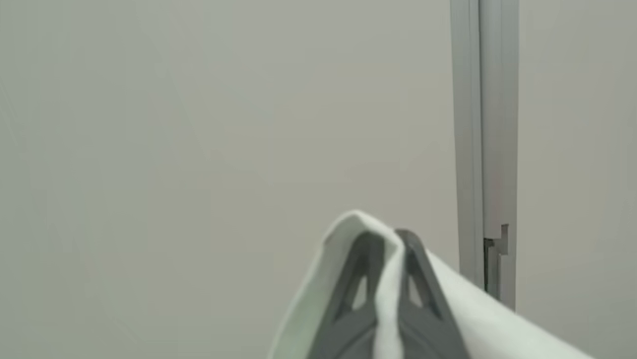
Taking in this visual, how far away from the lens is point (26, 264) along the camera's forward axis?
0.425 m

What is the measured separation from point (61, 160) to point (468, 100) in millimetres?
348

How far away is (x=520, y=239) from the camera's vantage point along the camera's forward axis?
1.588 ft

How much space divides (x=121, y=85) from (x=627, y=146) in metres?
0.488

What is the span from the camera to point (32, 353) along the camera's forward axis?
1.439 feet

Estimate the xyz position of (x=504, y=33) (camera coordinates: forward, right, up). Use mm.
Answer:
(442, 175, 139)

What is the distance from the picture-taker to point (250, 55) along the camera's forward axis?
1.368ft

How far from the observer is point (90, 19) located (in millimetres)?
399

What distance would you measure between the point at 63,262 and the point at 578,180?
0.491m

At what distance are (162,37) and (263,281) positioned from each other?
8.66 inches

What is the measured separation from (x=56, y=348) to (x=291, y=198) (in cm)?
23.9

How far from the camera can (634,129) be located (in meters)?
0.472

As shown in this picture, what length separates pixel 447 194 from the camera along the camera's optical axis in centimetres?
46.0

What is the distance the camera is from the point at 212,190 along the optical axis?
43.2 cm

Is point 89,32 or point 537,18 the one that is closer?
point 89,32

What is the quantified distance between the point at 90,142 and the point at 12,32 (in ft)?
0.305

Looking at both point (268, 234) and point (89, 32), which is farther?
point (268, 234)

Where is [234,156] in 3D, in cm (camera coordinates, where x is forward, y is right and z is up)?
(42.9, -6.9, 1.9)

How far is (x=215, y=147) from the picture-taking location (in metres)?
0.426

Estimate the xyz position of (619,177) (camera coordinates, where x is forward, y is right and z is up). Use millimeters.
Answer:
(480, 327, 4)
